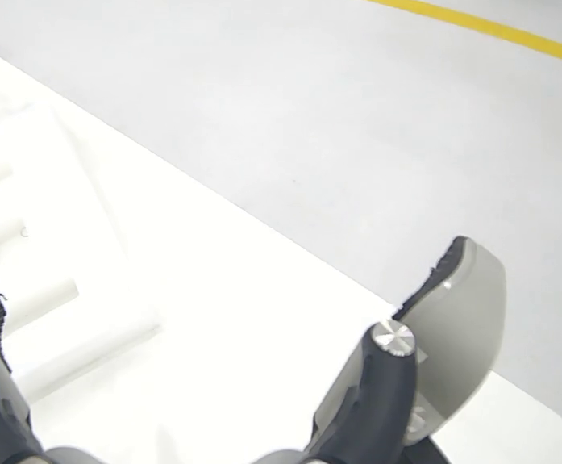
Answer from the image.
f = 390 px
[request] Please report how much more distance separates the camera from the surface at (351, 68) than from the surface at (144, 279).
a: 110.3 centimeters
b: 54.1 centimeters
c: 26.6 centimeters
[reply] a: 110.3 centimeters
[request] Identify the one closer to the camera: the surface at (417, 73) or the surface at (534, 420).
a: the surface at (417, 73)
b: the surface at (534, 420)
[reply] b: the surface at (534, 420)
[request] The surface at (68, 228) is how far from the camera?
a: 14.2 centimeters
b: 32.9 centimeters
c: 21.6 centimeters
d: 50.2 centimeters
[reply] b: 32.9 centimeters
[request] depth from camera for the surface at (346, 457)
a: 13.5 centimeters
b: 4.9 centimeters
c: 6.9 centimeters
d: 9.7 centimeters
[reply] c: 6.9 centimeters
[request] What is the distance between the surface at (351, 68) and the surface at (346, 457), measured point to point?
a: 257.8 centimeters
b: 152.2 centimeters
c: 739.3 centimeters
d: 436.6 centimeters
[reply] b: 152.2 centimeters
